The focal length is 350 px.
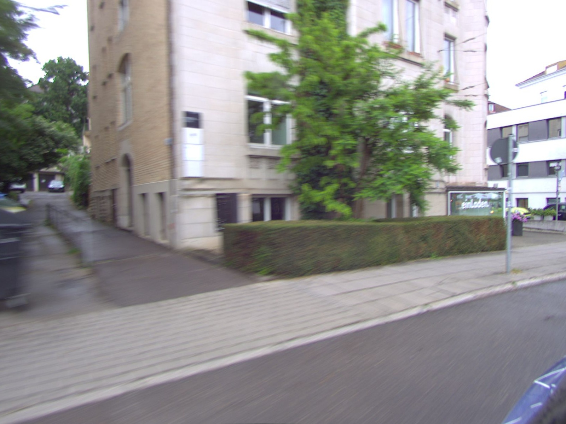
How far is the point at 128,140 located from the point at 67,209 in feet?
57.9

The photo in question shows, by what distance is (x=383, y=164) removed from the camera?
31.6ft

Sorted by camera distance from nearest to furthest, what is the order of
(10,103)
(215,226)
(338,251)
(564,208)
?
1. (10,103)
2. (338,251)
3. (215,226)
4. (564,208)

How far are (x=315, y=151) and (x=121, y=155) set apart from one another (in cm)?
858

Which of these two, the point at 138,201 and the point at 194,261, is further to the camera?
the point at 138,201

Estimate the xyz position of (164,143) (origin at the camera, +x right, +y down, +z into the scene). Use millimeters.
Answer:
(-3598, -2010, 10471)

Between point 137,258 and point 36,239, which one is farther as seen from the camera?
point 36,239

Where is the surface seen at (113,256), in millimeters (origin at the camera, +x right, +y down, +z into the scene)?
(-4432, 1130, 8967)

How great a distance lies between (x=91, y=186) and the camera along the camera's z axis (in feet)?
68.6

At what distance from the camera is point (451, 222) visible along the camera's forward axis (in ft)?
33.7

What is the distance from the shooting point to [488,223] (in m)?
11.5

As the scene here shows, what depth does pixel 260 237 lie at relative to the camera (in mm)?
6463

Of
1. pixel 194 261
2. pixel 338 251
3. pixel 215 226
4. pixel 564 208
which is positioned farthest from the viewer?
pixel 564 208

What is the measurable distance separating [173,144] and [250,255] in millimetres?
4847

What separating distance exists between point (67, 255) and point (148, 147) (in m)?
4.29

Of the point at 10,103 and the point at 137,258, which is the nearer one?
the point at 10,103

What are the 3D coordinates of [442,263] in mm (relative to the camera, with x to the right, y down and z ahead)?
(3868, 1191, 8785)

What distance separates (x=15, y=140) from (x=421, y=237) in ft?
103

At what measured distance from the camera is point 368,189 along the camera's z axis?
31.4 ft

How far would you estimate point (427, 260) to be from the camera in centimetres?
902

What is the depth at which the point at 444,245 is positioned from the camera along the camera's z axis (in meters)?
10.0

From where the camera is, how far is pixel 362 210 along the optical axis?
10093mm

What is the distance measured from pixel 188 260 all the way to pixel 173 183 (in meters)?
2.52
